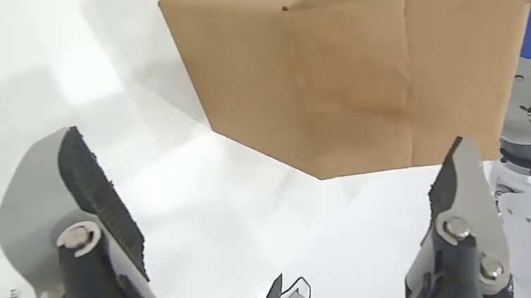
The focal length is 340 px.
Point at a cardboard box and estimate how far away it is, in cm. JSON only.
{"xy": [334, 73], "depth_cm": 11.6}
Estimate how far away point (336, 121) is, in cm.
12.8
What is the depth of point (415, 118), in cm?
12.4
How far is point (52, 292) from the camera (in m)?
0.074
